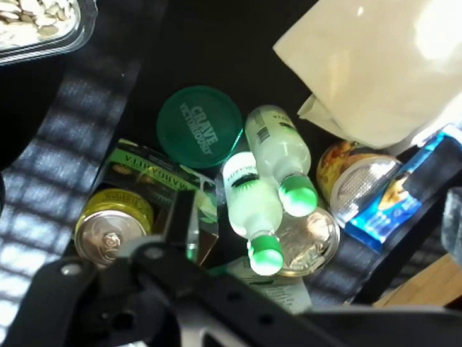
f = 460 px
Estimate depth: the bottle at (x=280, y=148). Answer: roughly 379 mm
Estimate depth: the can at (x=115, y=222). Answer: roughly 342 mm
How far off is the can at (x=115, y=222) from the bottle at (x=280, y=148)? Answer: roughly 142 mm
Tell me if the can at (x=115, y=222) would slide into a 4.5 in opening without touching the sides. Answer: yes
